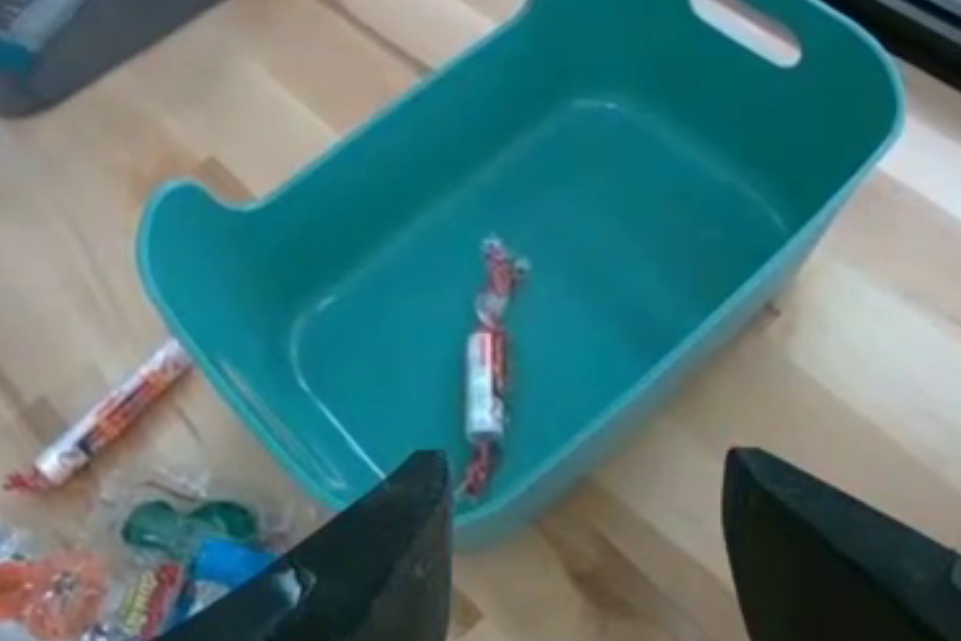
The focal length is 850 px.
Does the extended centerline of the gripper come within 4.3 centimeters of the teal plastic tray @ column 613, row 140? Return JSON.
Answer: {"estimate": true}
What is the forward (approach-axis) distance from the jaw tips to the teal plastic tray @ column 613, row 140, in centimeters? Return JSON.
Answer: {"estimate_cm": 24.3}
